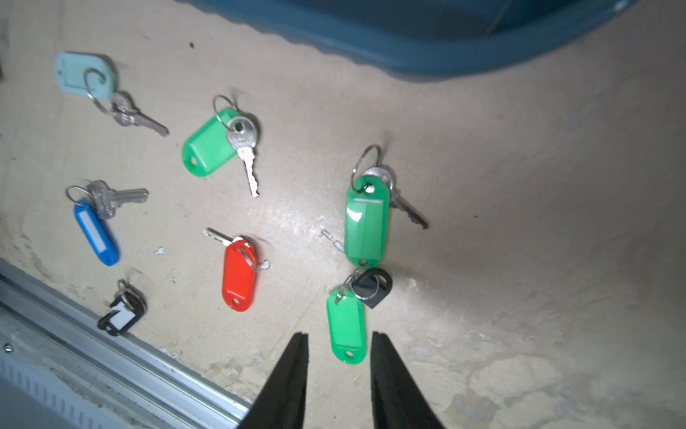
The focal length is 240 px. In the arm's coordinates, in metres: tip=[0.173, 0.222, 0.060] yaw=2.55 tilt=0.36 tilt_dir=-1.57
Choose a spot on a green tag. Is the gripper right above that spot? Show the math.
Green tag: pixel (346, 315)
Spot straight below the gripper: (355, 294)
Error right in the image ≈ -0.006 m
Error up in the image ≈ -0.015 m
Image right, in the arm's axes = (cos(yaw), sin(yaw)) = (cos(2.55), sin(2.55)) = (-0.830, 0.558)
Image up, in the arm's axes = (-sin(yaw), cos(yaw)) = (-0.558, -0.830)
Move = error right · image right + error up · image up = -0.006 · (-0.830, 0.558) + (-0.015) · (-0.558, -0.830) = (0.013, 0.009) m
New position = tip + move = (0.173, 0.222) + (0.013, 0.009) = (0.186, 0.231) m
Distance to move = √(0.013² + 0.009²) = 0.016 m
Lined up (within 0.02 m)? 0.016 < 0.02, so yes
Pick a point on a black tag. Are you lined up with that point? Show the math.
Black tag: pixel (372, 285)
Spot straight below the gripper: (355, 294)
Error right in the image ≈ 0.009 m
Error up in the image ≈ 0.006 m
Image right, in the arm's axes = (cos(yaw), sin(yaw)) = (cos(2.55), sin(2.55)) = (-0.830, 0.558)
Image up, in the arm's axes = (-sin(yaw), cos(yaw)) = (-0.558, -0.830)
Move = error right · image right + error up · image up = 0.009 · (-0.830, 0.558) + 0.006 · (-0.558, -0.830) = (-0.011, 0.000) m
New position = tip + move = (0.173, 0.222) + (-0.011, 0.000) = (0.162, 0.222) m
Distance to move = √((-0.011)² + 0.000²) = 0.011 m
Lined up (within 0.02 m)? 0.011 < 0.02, so yes
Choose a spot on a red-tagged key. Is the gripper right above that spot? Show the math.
Red-tagged key: pixel (239, 255)
Spot straight below the gripper: (355, 294)
Error right in the image ≈ -0.072 m
Error up in the image ≈ 0.016 m
Image right, in the arm's axes = (cos(yaw), sin(yaw)) = (cos(2.55), sin(2.55)) = (-0.830, 0.558)
Image up, in the arm's axes = (-sin(yaw), cos(yaw)) = (-0.558, -0.830)
Move = error right · image right + error up · image up = -0.072 · (-0.830, 0.558) + 0.016 · (-0.558, -0.830) = (0.051, -0.053) m
New position = tip + move = (0.173, 0.222) + (0.051, -0.053) = (0.224, 0.169) m
Distance to move = √(0.051² + (-0.053)²) = 0.074 m
Lined up (within 0.02 m)? 0.074 ≥ 0.02, so no
